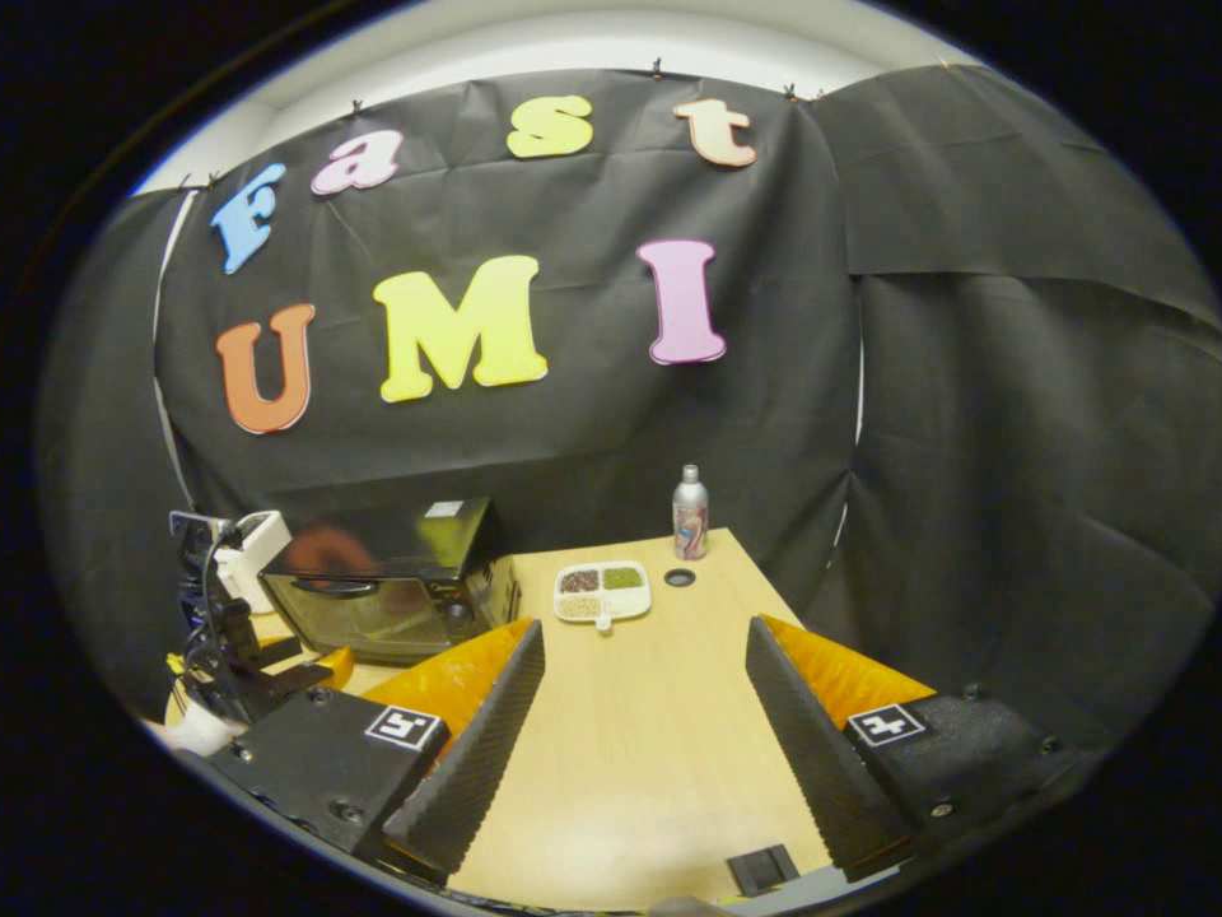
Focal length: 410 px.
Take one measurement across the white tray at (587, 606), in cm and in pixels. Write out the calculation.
True size ~ 15.9 cm
Edges: (553, 602), (650, 593)
Apparent size = sqrt((650 - 553)**2 + (602 - 593)**2) = 97 px
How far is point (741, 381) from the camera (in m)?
0.82
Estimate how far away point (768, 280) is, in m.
0.76
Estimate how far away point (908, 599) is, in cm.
71.6
